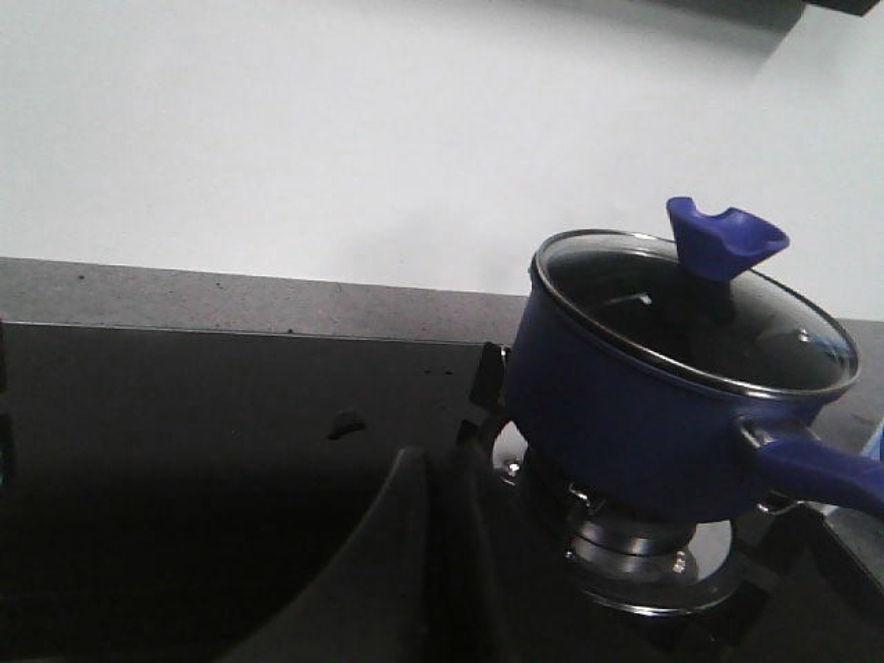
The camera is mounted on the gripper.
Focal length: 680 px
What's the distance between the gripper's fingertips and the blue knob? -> 247 millimetres
